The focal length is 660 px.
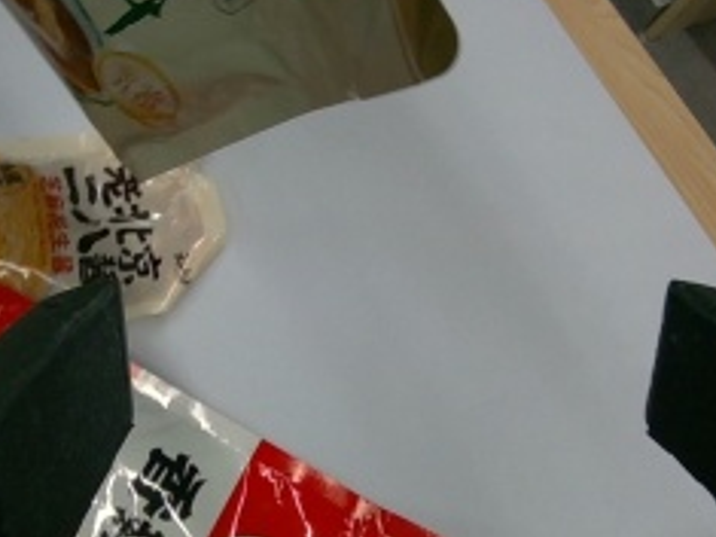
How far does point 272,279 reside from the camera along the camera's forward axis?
30.9cm

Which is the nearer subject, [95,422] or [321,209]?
[95,422]

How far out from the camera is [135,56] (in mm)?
181

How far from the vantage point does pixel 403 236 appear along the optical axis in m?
0.34

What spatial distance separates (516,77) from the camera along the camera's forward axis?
1.367 feet

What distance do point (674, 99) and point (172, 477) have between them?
17.08 inches

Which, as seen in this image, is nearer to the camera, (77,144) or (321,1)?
(321,1)

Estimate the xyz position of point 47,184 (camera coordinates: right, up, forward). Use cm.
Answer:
(-13.4, 3.6, 27.8)

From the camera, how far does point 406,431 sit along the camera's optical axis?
0.986 feet

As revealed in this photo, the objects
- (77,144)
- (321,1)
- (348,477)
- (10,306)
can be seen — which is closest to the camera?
(321,1)

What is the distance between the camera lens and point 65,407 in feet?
0.24

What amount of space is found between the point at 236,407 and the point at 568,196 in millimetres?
229

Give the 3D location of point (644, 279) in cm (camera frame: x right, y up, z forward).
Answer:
(16.3, -0.6, 38.3)

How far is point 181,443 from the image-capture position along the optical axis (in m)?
0.26

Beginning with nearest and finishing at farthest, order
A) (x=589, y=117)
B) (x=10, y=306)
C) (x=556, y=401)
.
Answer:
(x=10, y=306)
(x=556, y=401)
(x=589, y=117)

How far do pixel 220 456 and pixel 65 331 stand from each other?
208 mm

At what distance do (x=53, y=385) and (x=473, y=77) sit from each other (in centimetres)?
37.3

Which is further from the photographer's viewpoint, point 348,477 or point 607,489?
point 607,489

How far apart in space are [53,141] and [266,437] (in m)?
0.17

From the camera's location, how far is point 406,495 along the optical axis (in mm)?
289

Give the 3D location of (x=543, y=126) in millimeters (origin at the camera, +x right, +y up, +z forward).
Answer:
(113, 86, 407)

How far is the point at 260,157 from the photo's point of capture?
0.33 m

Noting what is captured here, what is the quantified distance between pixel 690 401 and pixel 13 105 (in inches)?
12.16
